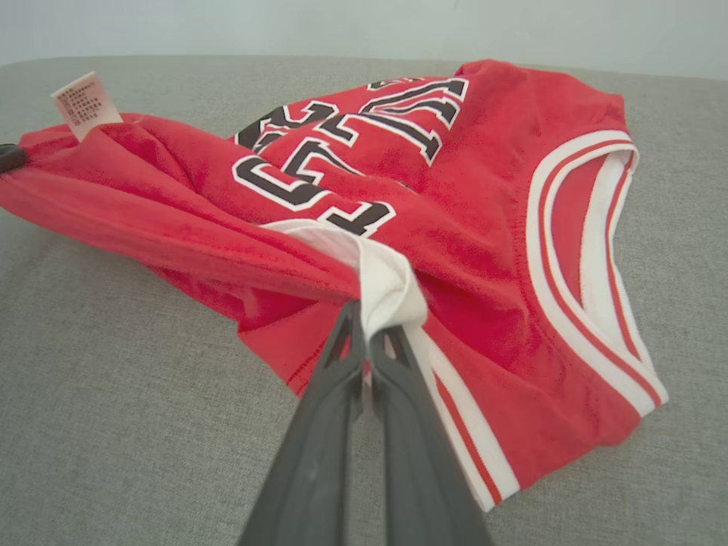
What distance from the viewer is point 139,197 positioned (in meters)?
0.159

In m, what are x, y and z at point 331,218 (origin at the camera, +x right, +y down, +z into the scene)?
(-0.012, -0.020, 0.141)

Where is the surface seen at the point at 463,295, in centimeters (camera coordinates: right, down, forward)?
(4.2, 1.0, 15.7)

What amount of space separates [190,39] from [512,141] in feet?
1.816

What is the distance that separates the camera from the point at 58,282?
0.217m

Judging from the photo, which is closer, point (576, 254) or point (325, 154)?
point (325, 154)

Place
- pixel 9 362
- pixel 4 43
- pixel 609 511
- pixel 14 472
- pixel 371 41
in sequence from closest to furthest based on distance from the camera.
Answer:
pixel 609 511 → pixel 14 472 → pixel 9 362 → pixel 371 41 → pixel 4 43

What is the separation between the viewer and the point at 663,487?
0.458 feet

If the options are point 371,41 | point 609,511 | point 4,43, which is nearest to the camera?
point 609,511

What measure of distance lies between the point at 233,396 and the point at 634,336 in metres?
0.185

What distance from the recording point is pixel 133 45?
0.578m

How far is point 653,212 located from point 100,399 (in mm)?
309

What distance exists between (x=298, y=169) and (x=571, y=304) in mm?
135

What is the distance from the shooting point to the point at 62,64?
0.420 meters

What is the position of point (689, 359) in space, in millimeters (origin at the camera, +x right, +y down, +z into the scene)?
(148, 39, 160)

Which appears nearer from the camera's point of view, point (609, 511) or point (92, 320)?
point (609, 511)

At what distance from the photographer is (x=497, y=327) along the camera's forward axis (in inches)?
6.25

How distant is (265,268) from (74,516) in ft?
0.490

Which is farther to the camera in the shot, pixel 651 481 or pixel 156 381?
pixel 156 381

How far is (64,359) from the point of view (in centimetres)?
19.4

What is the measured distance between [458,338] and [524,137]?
0.122 metres

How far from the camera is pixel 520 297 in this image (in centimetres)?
16.1

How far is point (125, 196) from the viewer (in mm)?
159
